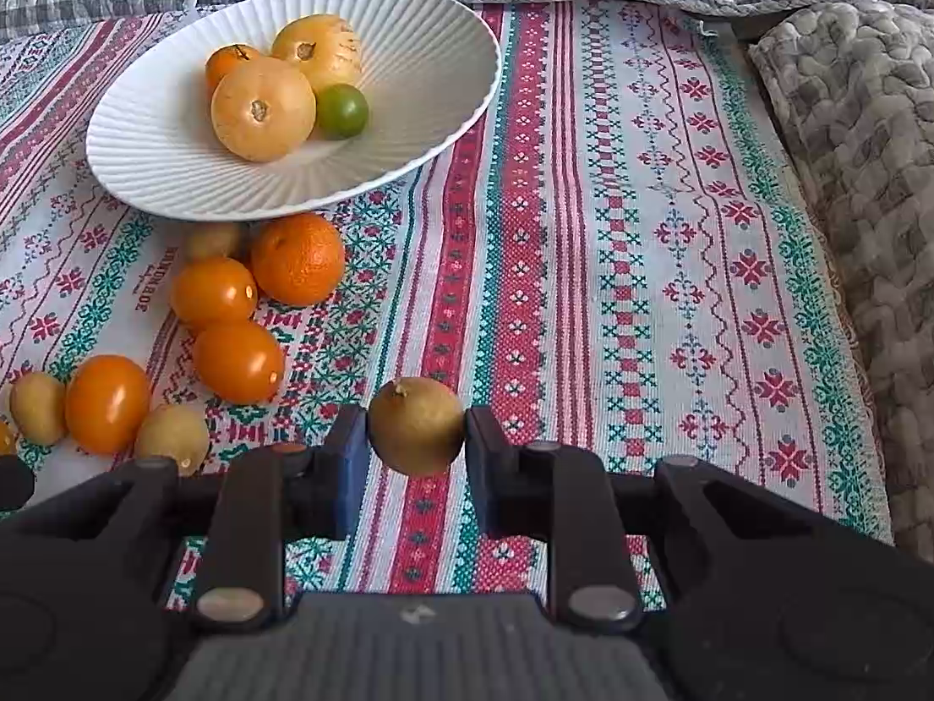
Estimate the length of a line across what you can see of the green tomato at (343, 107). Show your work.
True size: about 2.8 cm
Opposite edges: (343, 84), (343, 138)
Size in pixels = 138 - 84 = 54 px
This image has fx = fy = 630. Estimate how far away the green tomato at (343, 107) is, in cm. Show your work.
Distance from the camera = focal length * true size / size in pixels = 630 * 2.8 / 54 = 32.7 cm
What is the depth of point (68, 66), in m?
0.424
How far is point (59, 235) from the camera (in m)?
0.296
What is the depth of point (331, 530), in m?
0.093
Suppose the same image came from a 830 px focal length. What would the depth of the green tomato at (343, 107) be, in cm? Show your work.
Distance from the camera = focal length * true size / size in pixels = 830 * 2.8 / 54 = 43.0 cm
